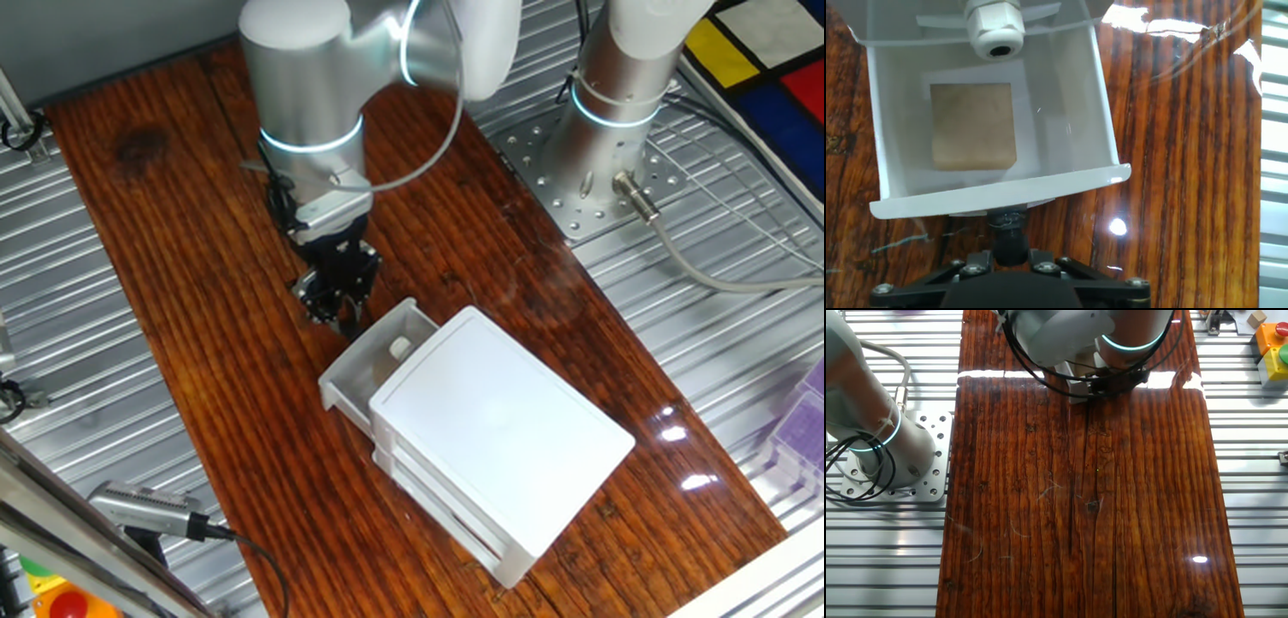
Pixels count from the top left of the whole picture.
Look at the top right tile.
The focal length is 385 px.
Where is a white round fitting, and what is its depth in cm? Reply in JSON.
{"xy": [996, 34], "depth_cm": 18.1}
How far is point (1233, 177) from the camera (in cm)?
36.7
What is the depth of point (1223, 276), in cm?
35.1
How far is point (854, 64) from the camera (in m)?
0.344
